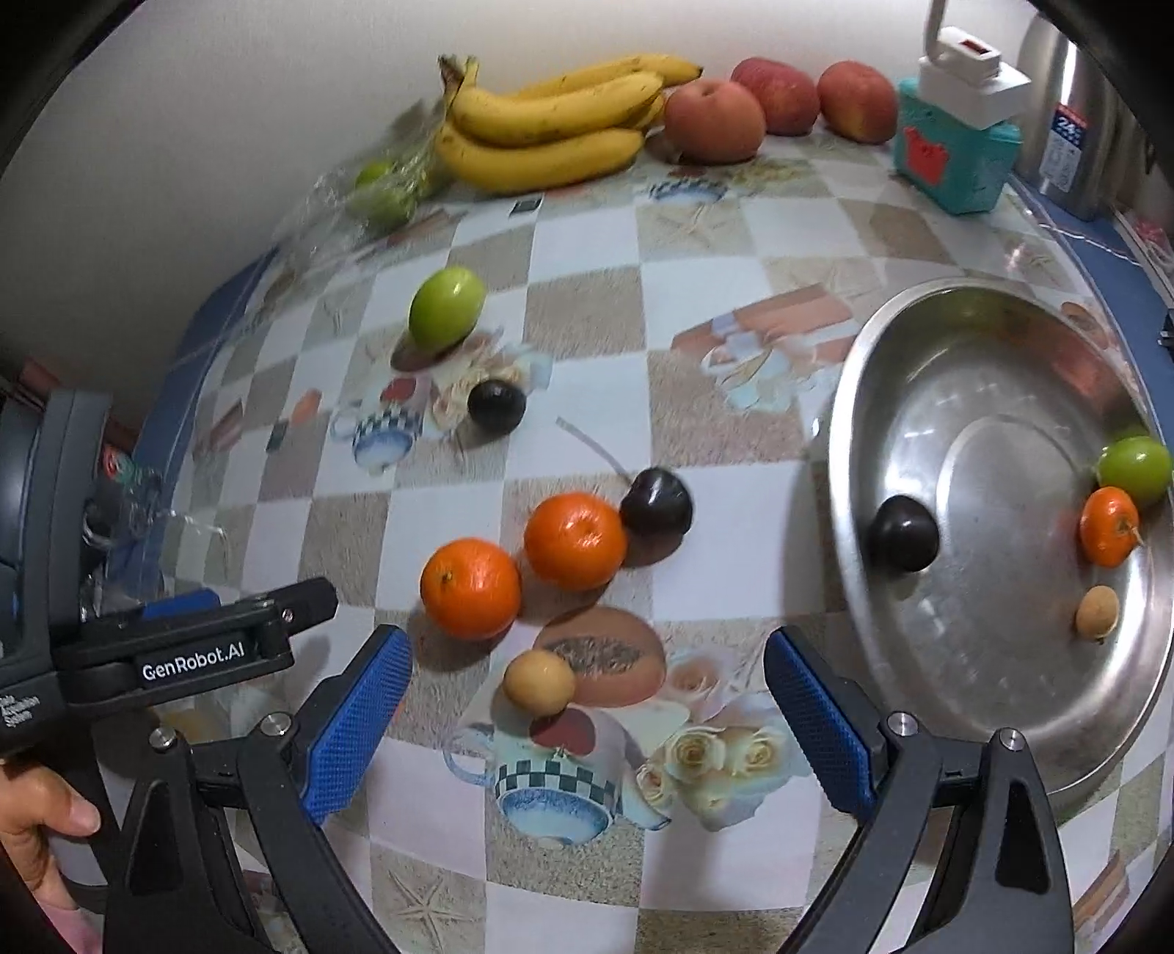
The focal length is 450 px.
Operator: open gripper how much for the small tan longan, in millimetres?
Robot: ~26 mm.
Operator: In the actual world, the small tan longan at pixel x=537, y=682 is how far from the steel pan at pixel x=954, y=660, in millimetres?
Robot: ~165 mm.
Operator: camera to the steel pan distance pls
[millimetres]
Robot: ~125 mm.
